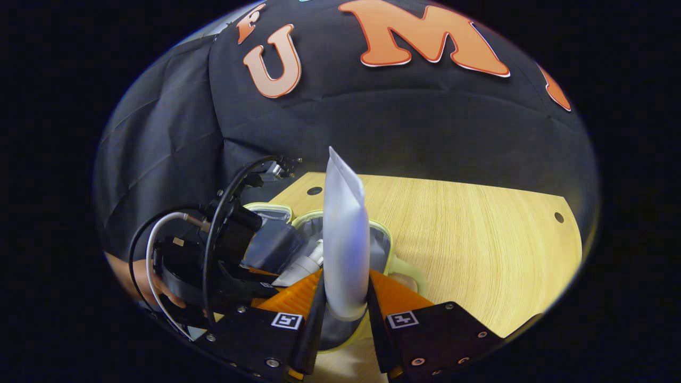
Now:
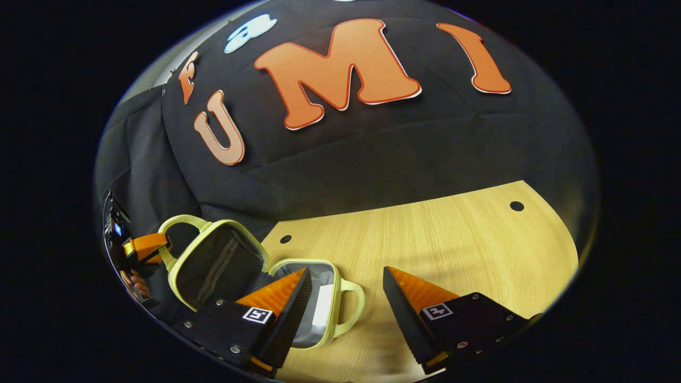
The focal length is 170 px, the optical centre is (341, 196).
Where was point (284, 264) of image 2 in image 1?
[315, 216]
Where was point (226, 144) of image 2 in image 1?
[277, 75]
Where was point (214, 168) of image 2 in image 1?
[252, 101]
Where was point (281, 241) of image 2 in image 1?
[308, 192]
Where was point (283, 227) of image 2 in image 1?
[313, 178]
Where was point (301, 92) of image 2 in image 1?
[389, 35]
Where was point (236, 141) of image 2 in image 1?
[292, 71]
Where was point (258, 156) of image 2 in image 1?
[313, 89]
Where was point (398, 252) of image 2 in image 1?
[455, 231]
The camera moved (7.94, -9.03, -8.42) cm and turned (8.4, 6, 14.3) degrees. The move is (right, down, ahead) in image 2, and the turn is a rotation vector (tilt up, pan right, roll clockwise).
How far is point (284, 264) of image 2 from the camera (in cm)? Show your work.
Same point in image 1: (315, 216)
Lens distortion: too large to triangulate
Depth: about 39.2 cm
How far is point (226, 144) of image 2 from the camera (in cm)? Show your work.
Same point in image 1: (277, 75)
Lens distortion: too large to triangulate
Depth: about 46.7 cm
